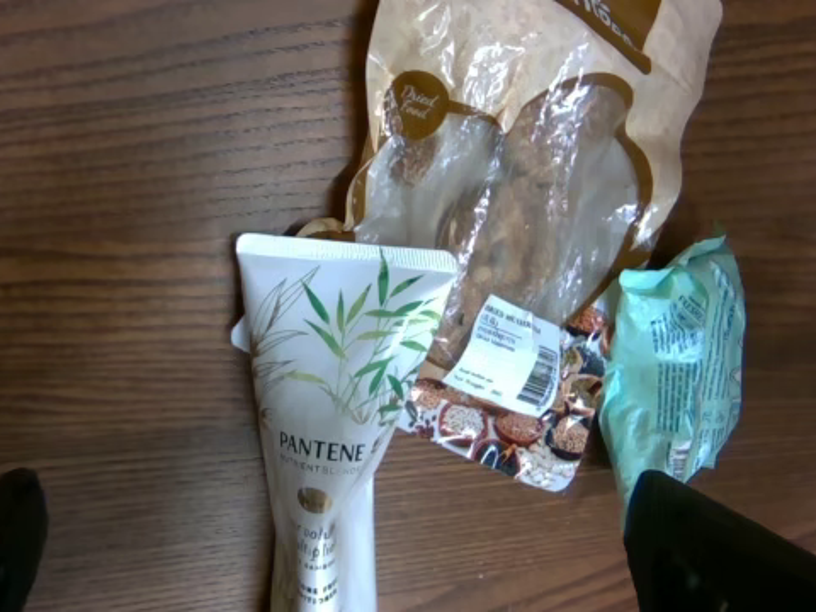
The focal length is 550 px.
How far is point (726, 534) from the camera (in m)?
0.07
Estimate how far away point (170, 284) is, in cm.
21.2
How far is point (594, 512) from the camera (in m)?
0.28
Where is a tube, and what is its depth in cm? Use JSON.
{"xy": [345, 300], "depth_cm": 20.0}
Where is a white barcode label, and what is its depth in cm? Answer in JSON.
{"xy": [504, 373], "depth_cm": 21.8}
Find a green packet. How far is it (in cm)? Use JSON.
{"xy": [670, 413], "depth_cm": 24.0}
